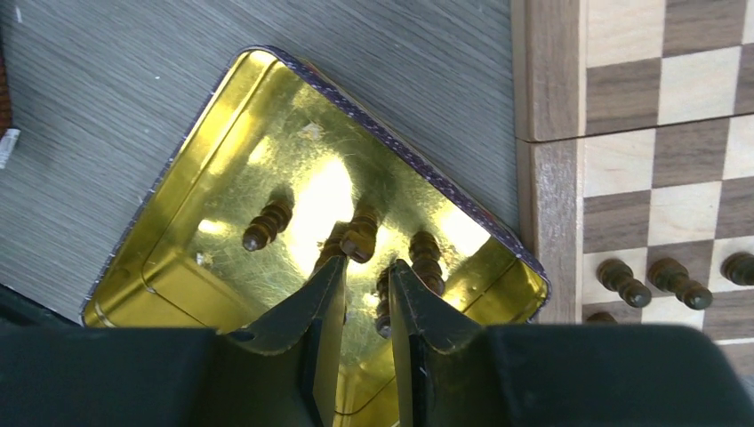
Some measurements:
* **the gold tray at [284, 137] forward offset from the gripper tips along the tool axis (centimeters):** 8.2
* **L/R of the gold tray w.r.t. gripper:** left
